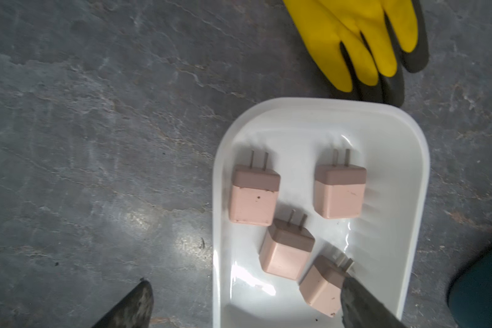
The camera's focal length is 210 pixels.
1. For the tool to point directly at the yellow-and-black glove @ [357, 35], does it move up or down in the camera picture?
up
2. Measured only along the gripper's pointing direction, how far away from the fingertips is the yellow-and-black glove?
5.8 inches
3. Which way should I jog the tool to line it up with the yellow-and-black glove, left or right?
right
